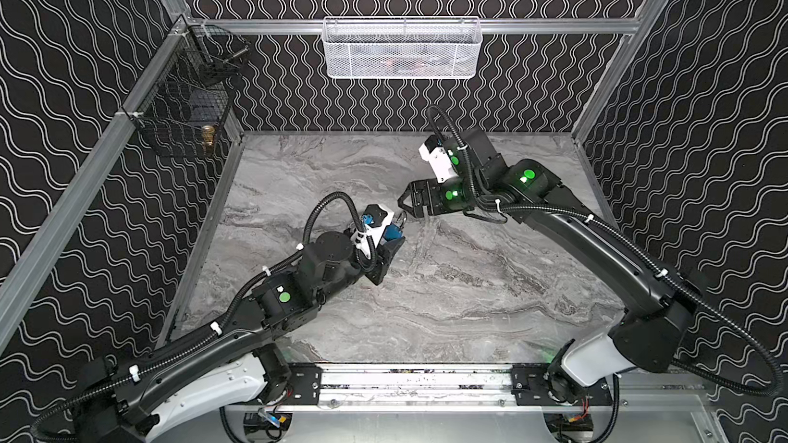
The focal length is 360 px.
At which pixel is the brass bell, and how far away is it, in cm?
(207, 130), 82.1 cm
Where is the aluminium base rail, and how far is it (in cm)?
(343, 387), 76.7 cm
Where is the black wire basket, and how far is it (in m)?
(179, 112), 0.942 m
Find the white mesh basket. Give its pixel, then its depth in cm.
(453, 55), 88.3 cm
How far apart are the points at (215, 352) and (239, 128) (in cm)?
89.7
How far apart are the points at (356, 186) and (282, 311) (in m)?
0.597
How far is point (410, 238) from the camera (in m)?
0.978
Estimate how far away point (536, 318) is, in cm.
85.1
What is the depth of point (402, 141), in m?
1.207
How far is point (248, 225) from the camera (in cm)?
99.8
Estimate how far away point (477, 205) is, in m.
0.578
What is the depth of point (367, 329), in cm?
83.4
